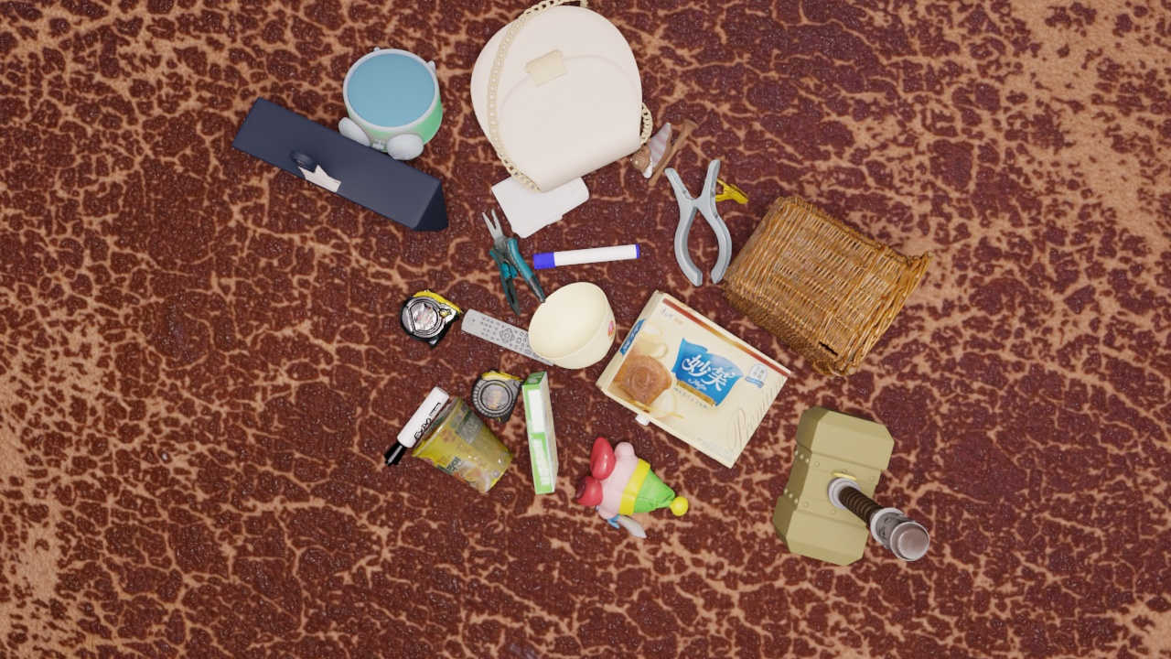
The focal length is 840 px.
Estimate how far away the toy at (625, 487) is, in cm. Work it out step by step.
Edge pixels: (591, 449), (686, 513)
True size across the line of sight ≈ 15.2 cm
Size in pixels = √((686 − 591)² + (513 − 449)²) = 115 px
Depth = focal length × true size / size in pixels = 840 × 15.2 / 115 = 111.0 cm
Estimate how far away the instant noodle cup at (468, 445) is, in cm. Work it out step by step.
Edge pixels: (431, 424), (502, 475)
True size across the line of sight ≈ 11.7 cm
Size in pixels = √((502 − 431)² + (475 − 424)²) = 87 px
Depth = focal length × true size / size in pixels = 840 × 11.7 / 87 = 113.0 cm
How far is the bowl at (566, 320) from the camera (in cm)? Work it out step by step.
Edge pixels: (528, 325), (615, 326)
True size across the line of sight ≈ 11.5 cm
Size in pixels = √((615 − 528)² + (326 − 325)²) = 87 px
Depth = focal length × true size / size in pixels = 840 × 11.5 / 87 = 111.0 cm
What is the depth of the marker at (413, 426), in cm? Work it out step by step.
Edge pixels: (444, 390), (387, 465)
True size across the line of sight ≈ 12.8 cm
Size in pixels = √((444 − 387)² + (465 − 390)²) = 94 px
Depth = focal length × true size / size in pixels = 840 × 12.8 / 94 = 114.4 cm
